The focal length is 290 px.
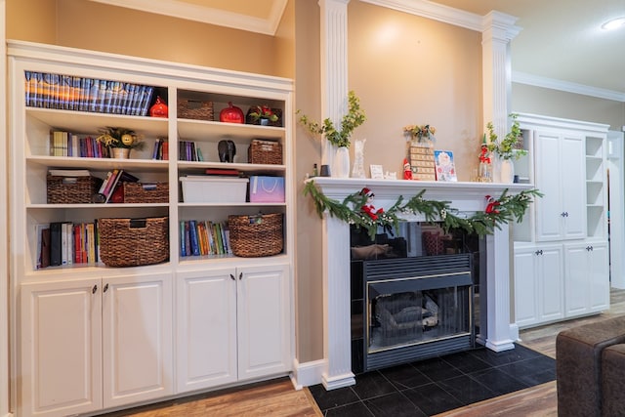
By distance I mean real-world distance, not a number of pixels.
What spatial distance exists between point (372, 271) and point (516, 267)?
1732 millimetres

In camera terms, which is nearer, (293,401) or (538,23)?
(293,401)

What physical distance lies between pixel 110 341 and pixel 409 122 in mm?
2572

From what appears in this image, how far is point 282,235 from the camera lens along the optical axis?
2.16m

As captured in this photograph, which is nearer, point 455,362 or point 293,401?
point 293,401

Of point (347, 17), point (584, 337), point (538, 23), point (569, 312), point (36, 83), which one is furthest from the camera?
point (569, 312)

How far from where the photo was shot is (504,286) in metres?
2.49

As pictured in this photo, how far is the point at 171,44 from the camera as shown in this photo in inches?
90.0

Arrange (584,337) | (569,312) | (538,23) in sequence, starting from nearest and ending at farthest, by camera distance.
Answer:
(584,337), (538,23), (569,312)

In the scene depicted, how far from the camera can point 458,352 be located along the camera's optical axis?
2430 millimetres

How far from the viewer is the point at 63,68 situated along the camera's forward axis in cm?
168

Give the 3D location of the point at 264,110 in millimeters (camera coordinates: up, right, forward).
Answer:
(725, -359, 2125)

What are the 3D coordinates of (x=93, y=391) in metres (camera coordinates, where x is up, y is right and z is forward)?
(-1.09, -1.30, 1.70)

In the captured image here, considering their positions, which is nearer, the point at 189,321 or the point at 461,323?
the point at 189,321

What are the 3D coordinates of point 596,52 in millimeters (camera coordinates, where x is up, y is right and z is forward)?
(1615, 2933, 2959)

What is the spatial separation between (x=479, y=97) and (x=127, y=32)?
2959 millimetres

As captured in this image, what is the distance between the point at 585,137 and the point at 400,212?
276cm

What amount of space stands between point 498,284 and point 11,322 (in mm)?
3383

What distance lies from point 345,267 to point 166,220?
1267mm

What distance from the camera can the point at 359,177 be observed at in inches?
81.7

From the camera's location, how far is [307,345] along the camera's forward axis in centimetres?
204

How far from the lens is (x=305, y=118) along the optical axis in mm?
1995

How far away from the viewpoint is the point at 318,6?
2070 mm
